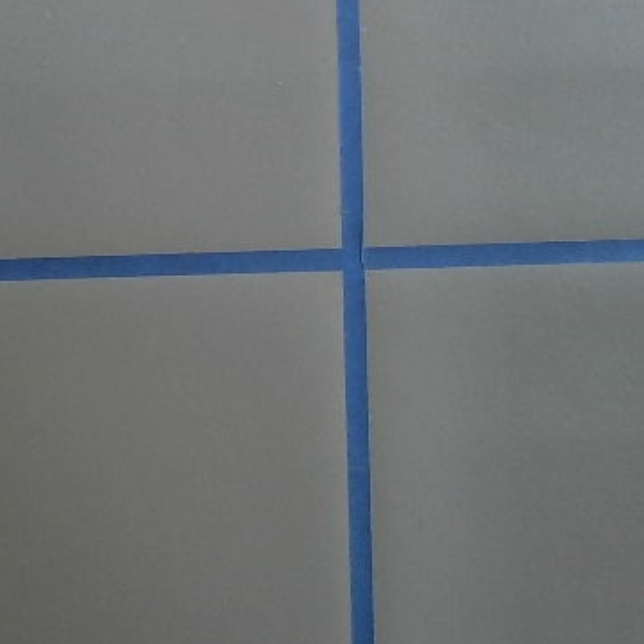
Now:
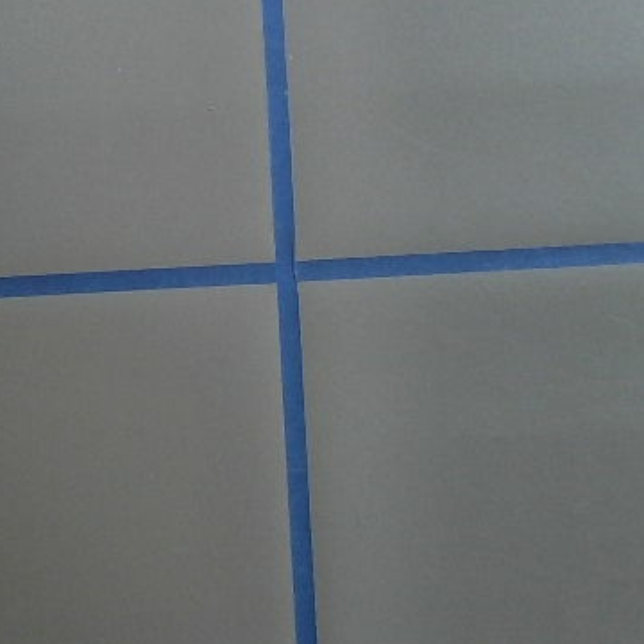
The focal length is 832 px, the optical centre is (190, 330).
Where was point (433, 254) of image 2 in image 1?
[510, 244]
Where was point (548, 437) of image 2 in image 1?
[625, 440]
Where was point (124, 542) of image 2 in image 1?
[175, 538]
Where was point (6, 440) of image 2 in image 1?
[54, 429]
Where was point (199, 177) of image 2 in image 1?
[263, 157]
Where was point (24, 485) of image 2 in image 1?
[71, 476]
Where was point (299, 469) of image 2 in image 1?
[360, 467]
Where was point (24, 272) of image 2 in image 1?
[75, 253]
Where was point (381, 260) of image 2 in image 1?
[455, 249]
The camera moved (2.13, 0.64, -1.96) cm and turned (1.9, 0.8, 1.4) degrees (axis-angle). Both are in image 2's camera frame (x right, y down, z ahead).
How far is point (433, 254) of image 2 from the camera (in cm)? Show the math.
In image 1: (510, 244)
Lens distortion: small
Corrected for the turn = (510, 244) rotated by (-1.9, -0.8, -1.4) degrees = (494, 265)
Disparity in x = 494 − 433 = 61 px
Pixels from centre = 494 − 190 = 304 px
Depth = (focal length × move right − pixels from centre × move ahead) / disparity = (832 × 2.13 − 304 × (-1.96)) / 61 = (1772.16 − (-595.84)) / 61 = 2368 / 61 = 38.8 cm
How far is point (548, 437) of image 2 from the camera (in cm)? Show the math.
In image 1: (625, 440)
Lens distortion: small
Corrected for the turn = (625, 440) rotated by (-1.9, -0.8, -1.4) degrees = (615, 457)
Disparity in x = 615 − 548 = 67 px
Pixels from centre = 615 − 190 = 425 px
Depth = (focal length × move right − pixels from centre × move ahead) / disparity = (832 × 2.13 − 425 × (-1.96)) / 67 = (1772.16 − (-833)) / 67 = 2605.16 / 67 = 38.9 cm
